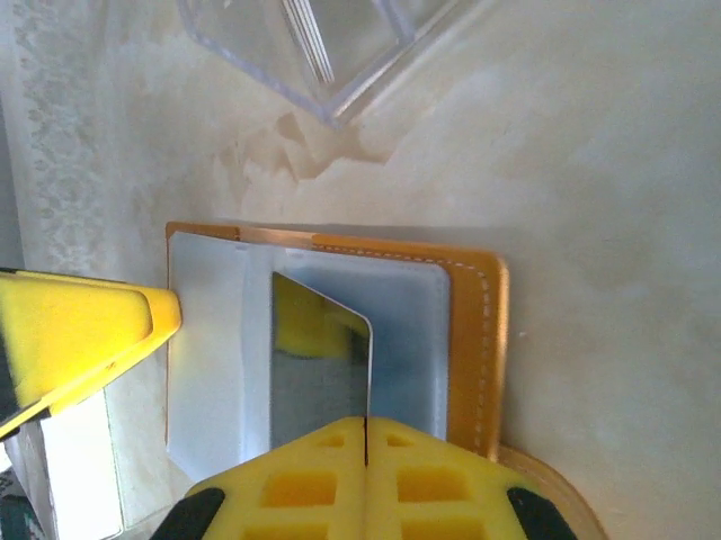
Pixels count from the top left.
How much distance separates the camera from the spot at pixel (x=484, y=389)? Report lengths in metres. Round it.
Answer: The spot at pixel (x=484, y=389) sits about 0.09 m away.
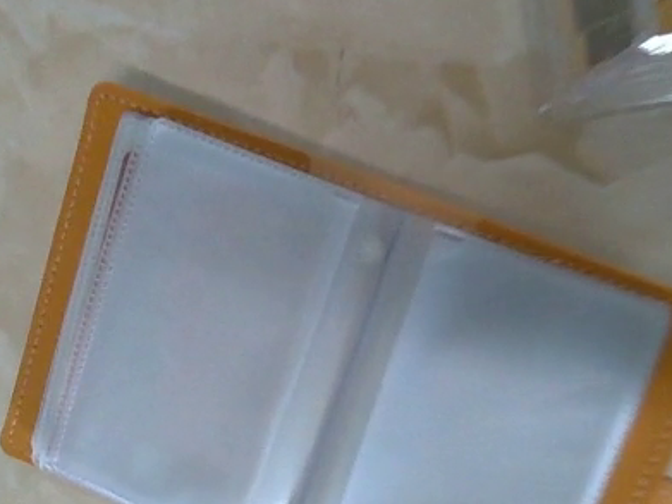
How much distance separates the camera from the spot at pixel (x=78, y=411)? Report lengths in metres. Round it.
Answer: The spot at pixel (x=78, y=411) sits about 0.18 m away.
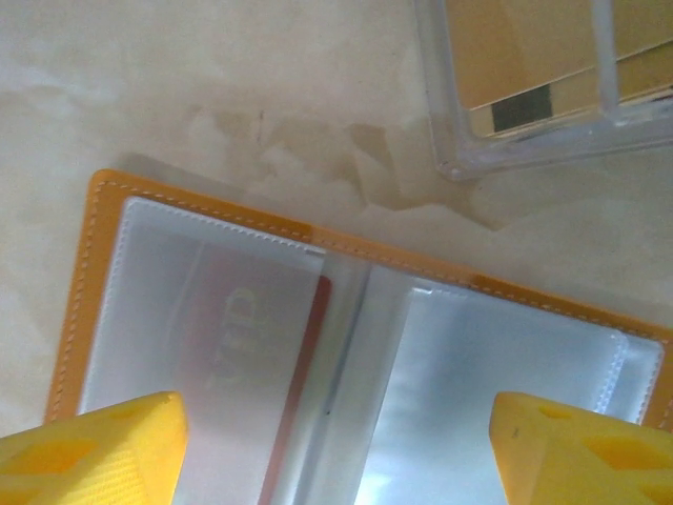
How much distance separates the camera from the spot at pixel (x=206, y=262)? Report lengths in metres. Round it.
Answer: The spot at pixel (x=206, y=262) sits about 0.11 m away.
